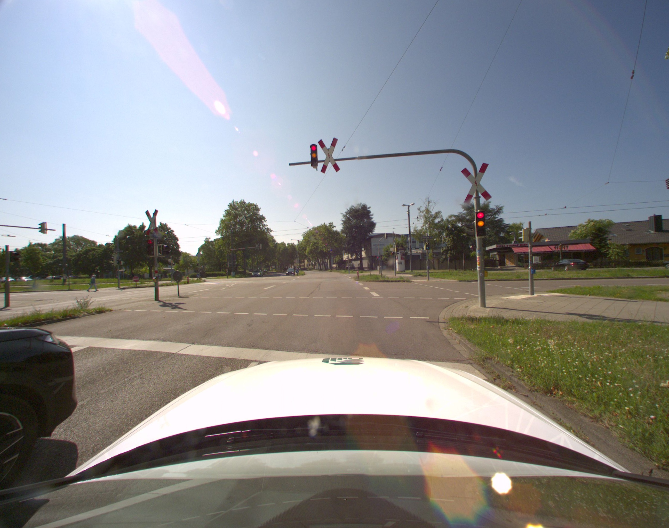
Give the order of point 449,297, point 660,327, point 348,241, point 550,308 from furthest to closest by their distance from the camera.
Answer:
point 348,241, point 449,297, point 550,308, point 660,327

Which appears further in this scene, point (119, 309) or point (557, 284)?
point (557, 284)

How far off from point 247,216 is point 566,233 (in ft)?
212

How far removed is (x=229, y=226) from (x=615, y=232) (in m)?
69.5

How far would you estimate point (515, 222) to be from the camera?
2776 inches

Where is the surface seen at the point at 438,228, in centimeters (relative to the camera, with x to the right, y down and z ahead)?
(1824, -613, 4584)

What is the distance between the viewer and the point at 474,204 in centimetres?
7203

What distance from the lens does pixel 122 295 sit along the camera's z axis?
58.7 ft

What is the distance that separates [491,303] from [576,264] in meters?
29.6

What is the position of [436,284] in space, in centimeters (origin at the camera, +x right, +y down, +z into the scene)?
(632, 143, 1625)

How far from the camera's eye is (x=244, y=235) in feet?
183

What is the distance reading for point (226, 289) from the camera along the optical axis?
1785cm

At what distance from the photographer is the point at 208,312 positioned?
8.33 meters

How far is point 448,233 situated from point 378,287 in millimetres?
31756

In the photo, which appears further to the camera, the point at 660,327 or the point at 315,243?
the point at 315,243

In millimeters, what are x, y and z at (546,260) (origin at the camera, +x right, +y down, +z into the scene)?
(32897, -308, 39752)

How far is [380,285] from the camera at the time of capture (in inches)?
659

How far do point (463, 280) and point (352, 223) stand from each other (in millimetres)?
52900

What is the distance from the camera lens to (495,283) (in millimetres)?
15684

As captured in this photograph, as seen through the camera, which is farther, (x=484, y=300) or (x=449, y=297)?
(x=449, y=297)

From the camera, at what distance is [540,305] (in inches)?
327

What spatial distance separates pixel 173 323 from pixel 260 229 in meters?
58.8

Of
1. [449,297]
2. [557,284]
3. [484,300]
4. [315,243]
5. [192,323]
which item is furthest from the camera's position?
[315,243]
